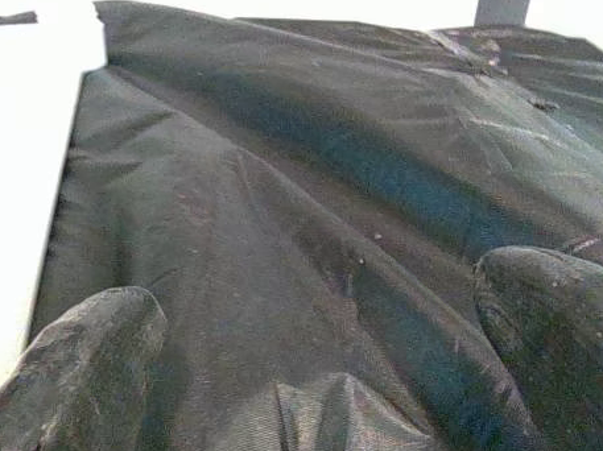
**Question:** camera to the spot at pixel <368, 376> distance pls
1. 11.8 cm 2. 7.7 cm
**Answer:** 1

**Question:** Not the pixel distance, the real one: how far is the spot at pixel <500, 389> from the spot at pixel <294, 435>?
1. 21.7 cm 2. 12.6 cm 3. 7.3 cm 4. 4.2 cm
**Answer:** 4

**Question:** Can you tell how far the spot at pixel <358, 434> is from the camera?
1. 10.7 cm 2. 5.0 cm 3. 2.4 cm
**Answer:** 1

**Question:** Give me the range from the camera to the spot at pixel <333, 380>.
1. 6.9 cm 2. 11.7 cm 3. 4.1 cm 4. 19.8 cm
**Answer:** 2

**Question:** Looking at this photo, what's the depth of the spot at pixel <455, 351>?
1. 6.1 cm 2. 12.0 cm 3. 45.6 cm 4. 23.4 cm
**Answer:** 2

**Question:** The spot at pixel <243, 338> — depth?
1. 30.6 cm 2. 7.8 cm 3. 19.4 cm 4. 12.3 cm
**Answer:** 4

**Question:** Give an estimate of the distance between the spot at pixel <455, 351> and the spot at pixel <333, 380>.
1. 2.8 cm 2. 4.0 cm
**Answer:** 1

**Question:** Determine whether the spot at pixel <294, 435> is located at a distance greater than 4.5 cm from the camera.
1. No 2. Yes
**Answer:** 2

